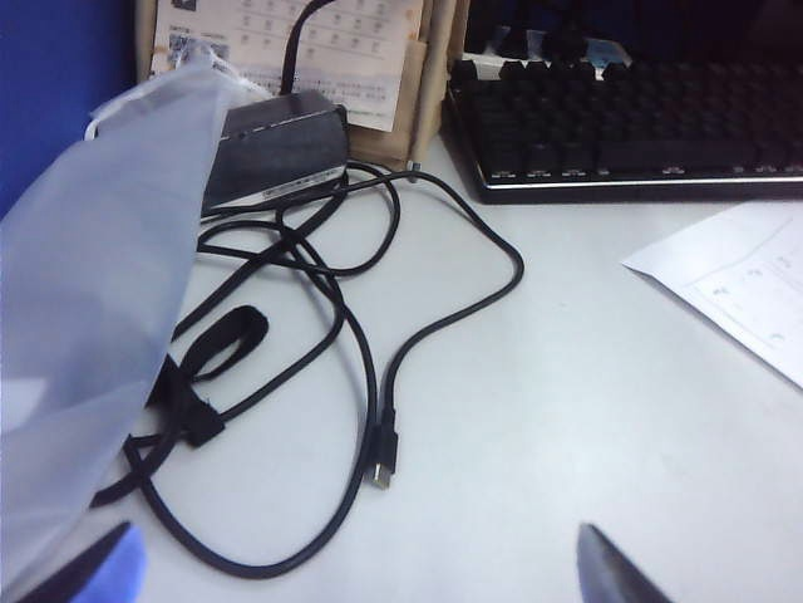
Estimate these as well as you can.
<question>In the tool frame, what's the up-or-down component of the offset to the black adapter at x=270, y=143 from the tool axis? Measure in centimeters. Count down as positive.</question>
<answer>-0.5</answer>
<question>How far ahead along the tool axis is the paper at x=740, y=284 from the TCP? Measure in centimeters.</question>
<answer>23.2</answer>
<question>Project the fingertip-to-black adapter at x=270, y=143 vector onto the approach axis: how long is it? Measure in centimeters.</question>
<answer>24.8</answer>
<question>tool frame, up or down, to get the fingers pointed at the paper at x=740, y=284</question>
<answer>down</answer>
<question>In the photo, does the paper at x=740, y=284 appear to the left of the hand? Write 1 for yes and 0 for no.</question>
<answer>0</answer>
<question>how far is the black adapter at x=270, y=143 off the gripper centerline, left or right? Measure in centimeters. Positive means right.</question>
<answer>-7.0</answer>
